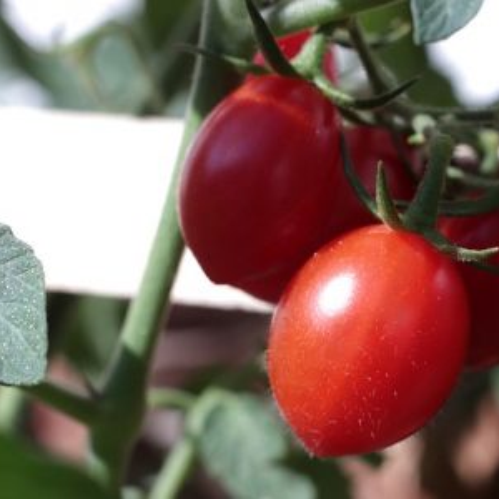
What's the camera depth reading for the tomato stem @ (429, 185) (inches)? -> It's about 12.9 inches away.
